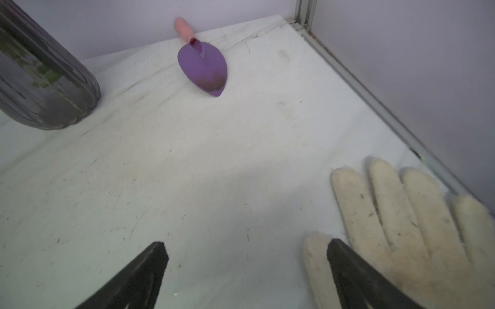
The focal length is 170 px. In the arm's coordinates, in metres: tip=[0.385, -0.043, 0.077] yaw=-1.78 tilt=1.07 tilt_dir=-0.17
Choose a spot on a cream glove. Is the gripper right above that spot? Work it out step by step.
Cream glove: pixel (401, 227)
Going straight down, the gripper lands at: (249, 260)
Gap right in the picture ≈ 0.130 m
Gap up in the picture ≈ 0.023 m
Picture right, in the arm's axes = (cos(yaw), sin(yaw)) = (cos(-1.78), sin(-1.78)) = (-0.208, -0.978)
Picture up, in the arm's axes = (-sin(yaw), cos(yaw)) = (0.978, -0.208)
Move = gap right × picture right + gap up × picture up = 0.130 × (-0.208, -0.978) + 0.023 × (0.978, -0.208) = (-0.005, -0.132) m
Goal = tip + move = (0.385, -0.043) + (-0.005, -0.132) = (0.380, -0.175) m
Distance to move = √((-0.005)² + (-0.132)²) = 0.132 m
Lined up (within 0.02 m)? 0.132 ≥ 0.02, so no
